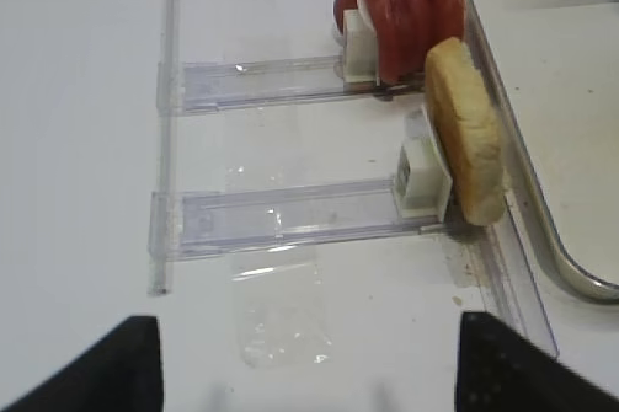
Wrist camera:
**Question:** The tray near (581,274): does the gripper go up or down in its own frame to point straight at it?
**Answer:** down

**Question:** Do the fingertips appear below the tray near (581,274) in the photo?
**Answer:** yes

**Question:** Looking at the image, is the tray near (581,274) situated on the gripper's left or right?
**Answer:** right

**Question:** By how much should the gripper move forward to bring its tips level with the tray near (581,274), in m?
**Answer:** approx. 0.148 metres

